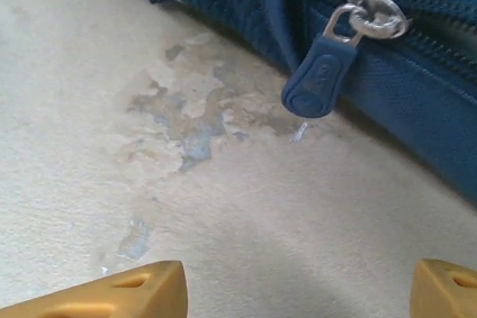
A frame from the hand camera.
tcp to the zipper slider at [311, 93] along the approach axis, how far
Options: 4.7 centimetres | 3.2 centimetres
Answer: 3.2 centimetres
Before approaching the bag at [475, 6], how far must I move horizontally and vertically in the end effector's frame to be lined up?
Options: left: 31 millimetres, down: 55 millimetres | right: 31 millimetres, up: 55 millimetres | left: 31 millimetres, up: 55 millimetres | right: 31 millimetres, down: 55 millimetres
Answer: right: 31 millimetres, up: 55 millimetres
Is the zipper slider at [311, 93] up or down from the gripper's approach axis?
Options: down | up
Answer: up
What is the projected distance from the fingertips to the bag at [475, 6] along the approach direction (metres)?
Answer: 0.012 metres.
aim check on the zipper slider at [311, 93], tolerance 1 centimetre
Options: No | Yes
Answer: No
